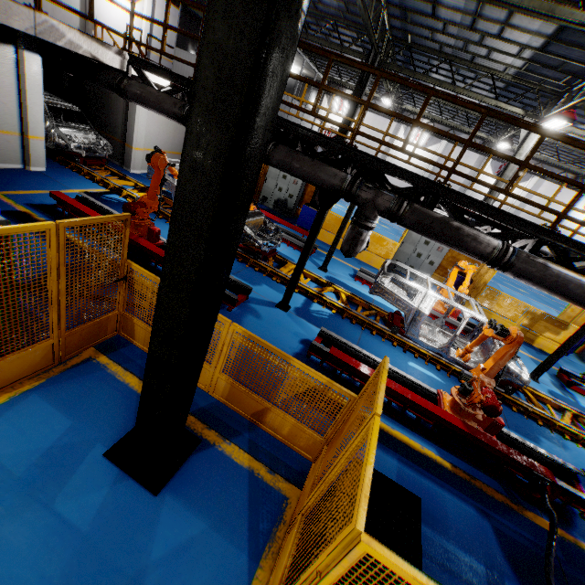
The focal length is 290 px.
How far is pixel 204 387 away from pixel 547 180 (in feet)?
106

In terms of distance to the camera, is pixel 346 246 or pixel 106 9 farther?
pixel 106 9

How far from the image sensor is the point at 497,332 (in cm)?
595

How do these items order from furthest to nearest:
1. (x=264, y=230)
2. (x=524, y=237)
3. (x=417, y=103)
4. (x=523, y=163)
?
(x=417, y=103) > (x=264, y=230) > (x=524, y=237) > (x=523, y=163)

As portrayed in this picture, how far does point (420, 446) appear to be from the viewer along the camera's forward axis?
5.51 m

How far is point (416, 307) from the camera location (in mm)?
7754

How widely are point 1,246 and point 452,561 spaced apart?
682 cm

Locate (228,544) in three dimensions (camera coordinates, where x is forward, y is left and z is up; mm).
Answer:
(3275, 711, -2820)

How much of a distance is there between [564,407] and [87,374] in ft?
38.8

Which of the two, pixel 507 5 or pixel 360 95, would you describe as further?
pixel 360 95

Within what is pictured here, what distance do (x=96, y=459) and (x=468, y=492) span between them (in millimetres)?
5766

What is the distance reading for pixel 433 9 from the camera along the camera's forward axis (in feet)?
32.9

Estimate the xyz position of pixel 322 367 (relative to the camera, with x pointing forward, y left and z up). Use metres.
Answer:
(6.41, -0.65, -1.65)

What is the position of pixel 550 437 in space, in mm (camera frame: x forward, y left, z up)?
(7309, -6452, -3620)

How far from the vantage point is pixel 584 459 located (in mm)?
7039

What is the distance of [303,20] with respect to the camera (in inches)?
71.7

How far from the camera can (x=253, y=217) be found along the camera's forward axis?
379 inches

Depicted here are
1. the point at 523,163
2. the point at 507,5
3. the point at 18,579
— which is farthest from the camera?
the point at 507,5

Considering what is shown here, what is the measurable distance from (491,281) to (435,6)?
1772 cm

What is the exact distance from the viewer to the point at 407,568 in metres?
1.65

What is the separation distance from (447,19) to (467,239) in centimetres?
1040

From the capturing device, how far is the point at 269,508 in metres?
3.72

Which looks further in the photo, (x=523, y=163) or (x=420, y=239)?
(x=420, y=239)
